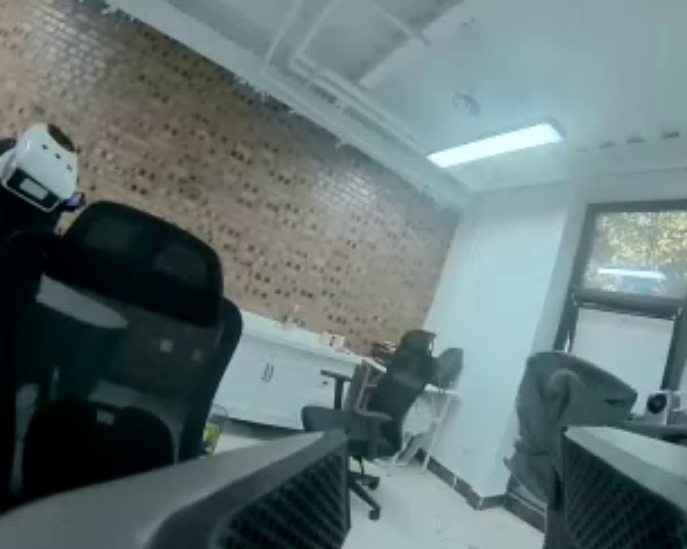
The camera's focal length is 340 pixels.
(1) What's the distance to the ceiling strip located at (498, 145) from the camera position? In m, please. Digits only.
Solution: 1.98
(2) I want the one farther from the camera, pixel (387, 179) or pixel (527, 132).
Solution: pixel (387, 179)
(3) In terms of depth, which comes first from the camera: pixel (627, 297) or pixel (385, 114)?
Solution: pixel (627, 297)
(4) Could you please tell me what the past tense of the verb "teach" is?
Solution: The past tense of "teach" is "taught".
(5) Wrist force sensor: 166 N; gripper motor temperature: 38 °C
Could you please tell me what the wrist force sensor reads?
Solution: The wrist force sensor reads 166 N.
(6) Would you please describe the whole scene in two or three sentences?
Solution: This is a tilted view of an indoor room with a patterned brick wall on the left and a white wall with a window on the right. Dark office chairs stand around the room, and a low white cabinet runs along the brick wall. Two dark objects with mesh-like sides sit at the bottom edge, and a bright light is on overhead.
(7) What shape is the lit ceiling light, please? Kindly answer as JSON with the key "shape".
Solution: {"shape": "long rectangle"}
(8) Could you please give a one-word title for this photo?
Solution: Office
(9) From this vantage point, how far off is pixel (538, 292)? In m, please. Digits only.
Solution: 2.30
